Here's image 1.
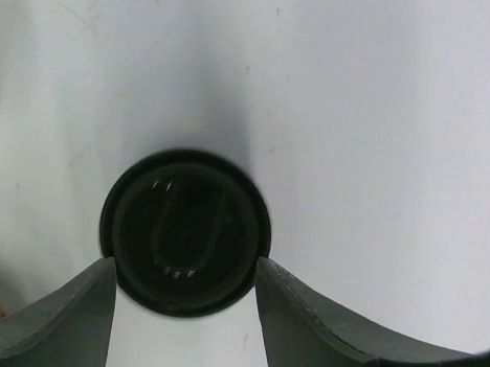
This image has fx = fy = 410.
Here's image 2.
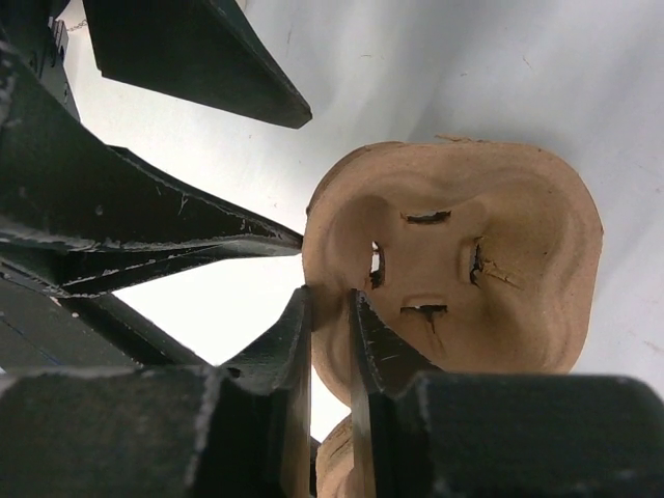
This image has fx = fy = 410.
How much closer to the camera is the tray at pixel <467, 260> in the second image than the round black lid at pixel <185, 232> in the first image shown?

32 millimetres

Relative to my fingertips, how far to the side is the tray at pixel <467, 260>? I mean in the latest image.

right 60 millimetres

